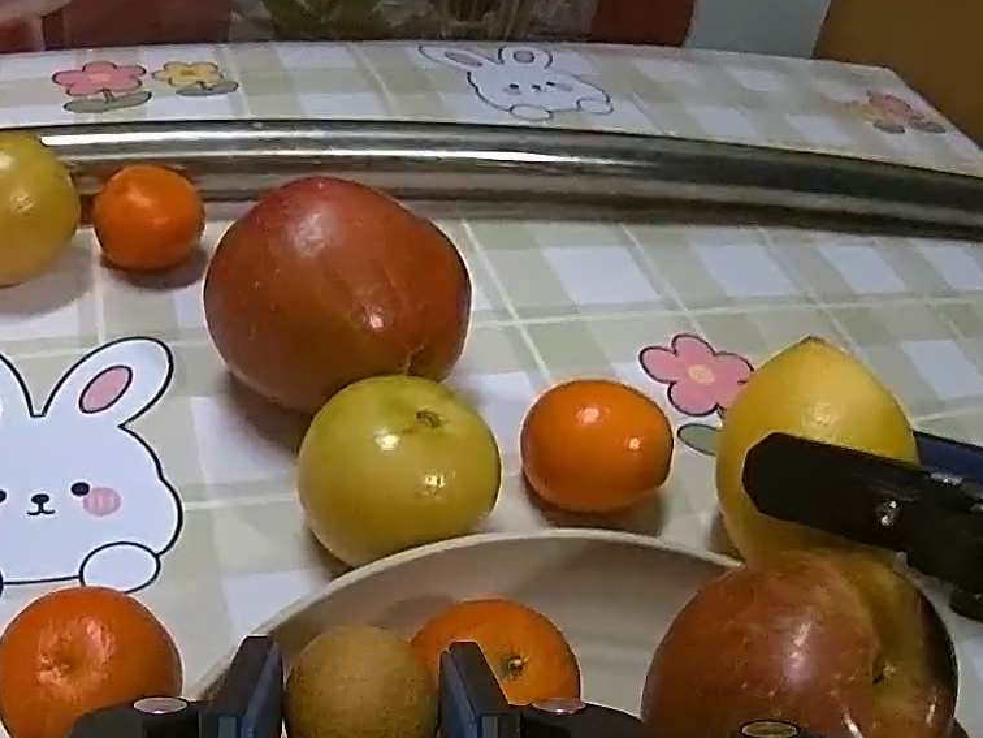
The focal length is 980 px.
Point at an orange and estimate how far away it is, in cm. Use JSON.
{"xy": [73, 652], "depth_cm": 17.7}
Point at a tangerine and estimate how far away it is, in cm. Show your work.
Location: (593, 440)
Edges: (520, 446), (672, 446)
Size in pixels = 672 - 520 = 152 px
Physical size ≈ 4.0 cm
Distance = focal length × physical size / size in pixels = 980 × 4.0 / 152 = 25.8 cm
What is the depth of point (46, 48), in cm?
60.9
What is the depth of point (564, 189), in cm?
35.5
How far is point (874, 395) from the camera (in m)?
0.211
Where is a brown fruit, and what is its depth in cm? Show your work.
Location: (333, 288)
Edges: (207, 323), (459, 254)
Size in pixels = √((459 - 207)² + (323 - 254)²) = 261 px
Physical size ≈ 6.8 cm
Distance = focal length × physical size / size in pixels = 980 × 6.8 / 261 = 25.5 cm
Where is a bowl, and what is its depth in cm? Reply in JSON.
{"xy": [607, 587], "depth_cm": 21.6}
